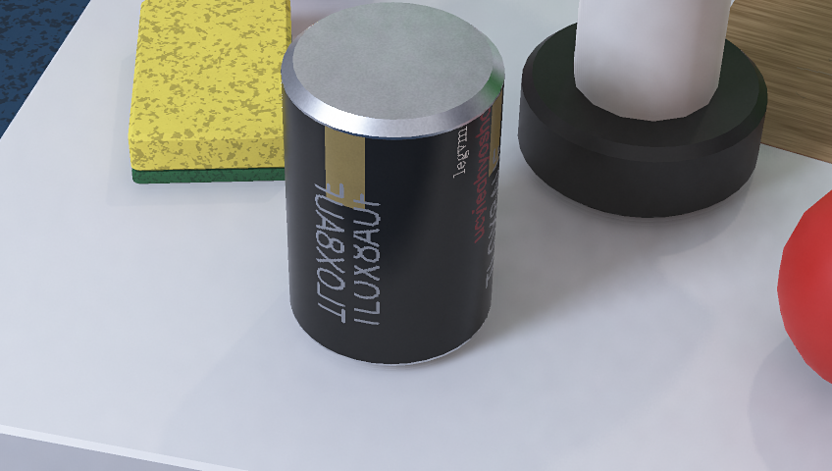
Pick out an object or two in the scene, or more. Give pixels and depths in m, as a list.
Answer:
- sponge (209, 91): 0.728 m

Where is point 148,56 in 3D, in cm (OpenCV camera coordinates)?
(-10.9, -7.3, 74.6)

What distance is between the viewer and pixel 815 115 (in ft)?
2.499

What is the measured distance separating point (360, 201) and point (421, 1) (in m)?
0.247

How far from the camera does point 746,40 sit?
0.802 meters

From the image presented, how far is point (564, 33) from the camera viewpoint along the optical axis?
0.742m

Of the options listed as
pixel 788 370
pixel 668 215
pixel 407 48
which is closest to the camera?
pixel 407 48

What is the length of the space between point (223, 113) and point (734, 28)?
239mm

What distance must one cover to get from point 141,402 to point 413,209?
0.397ft

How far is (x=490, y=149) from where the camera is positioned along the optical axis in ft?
1.977

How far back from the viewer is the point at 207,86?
0.731 metres

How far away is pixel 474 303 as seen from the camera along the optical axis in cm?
64.3

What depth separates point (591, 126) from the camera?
0.696 metres

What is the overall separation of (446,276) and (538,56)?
0.471ft

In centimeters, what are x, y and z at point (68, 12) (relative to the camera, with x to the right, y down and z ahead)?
(-43.5, -27.9, 228.4)

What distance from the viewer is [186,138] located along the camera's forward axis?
708 millimetres

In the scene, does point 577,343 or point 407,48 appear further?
point 577,343

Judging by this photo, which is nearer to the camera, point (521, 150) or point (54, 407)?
point (54, 407)
